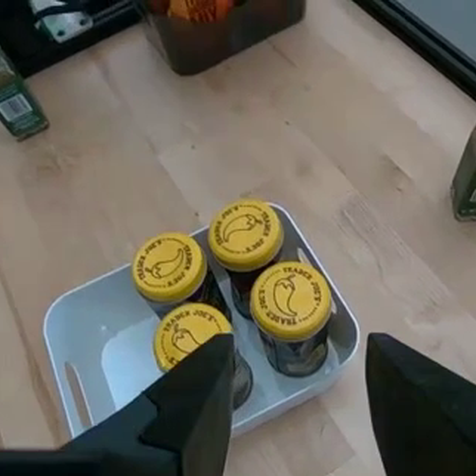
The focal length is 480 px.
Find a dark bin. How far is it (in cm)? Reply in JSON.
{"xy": [197, 45], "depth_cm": 52.0}
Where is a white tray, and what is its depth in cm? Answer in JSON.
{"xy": [101, 323], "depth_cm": 39.2}
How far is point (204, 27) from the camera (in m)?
0.509
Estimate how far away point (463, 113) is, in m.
0.476
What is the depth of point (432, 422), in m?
0.072
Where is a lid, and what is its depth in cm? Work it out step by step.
Pixel: (291, 289)
Edge pixels: (252, 301), (330, 301)
Span in pixels = 330 - 252 = 78 px
Physical span: about 4.7 cm
Distance = focal length * physical span / span in pixels = 480 * 4.7 / 78 = 28.9 cm
